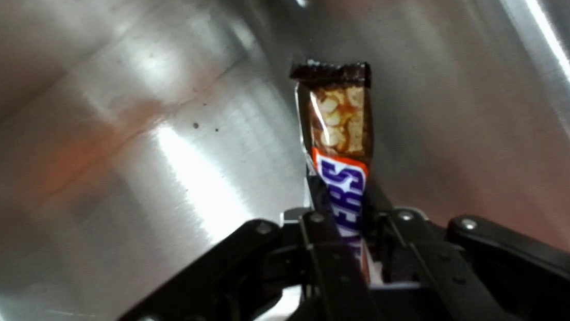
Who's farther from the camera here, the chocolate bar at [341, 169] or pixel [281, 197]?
Pixel [281, 197]

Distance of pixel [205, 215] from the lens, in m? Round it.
About 0.19 metres

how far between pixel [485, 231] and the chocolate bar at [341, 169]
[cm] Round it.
About 5 centimetres

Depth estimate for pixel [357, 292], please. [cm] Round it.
About 8 centimetres

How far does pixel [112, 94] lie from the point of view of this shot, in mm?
About 180 millimetres

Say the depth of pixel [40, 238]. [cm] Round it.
About 21 centimetres

